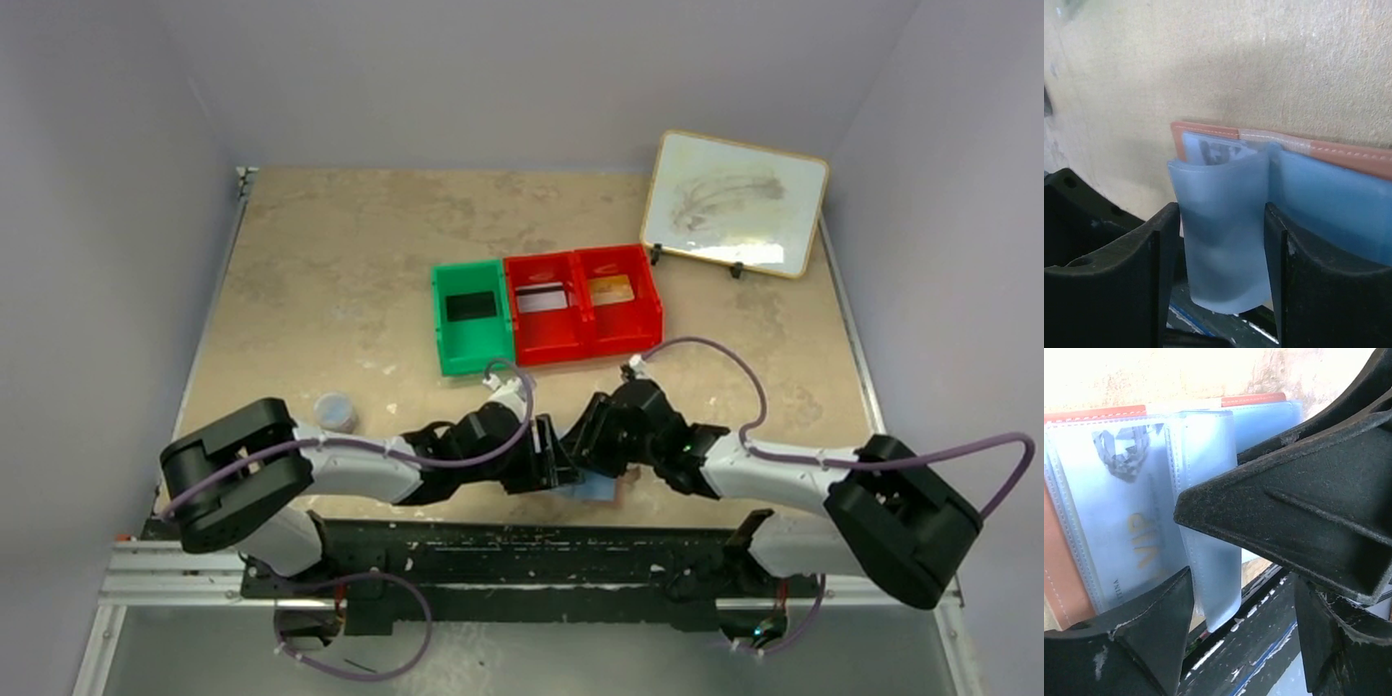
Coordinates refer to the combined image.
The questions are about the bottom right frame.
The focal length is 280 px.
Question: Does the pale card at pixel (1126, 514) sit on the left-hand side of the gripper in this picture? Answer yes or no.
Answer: Yes.

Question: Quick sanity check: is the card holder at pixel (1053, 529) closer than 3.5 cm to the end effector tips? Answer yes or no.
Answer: No.

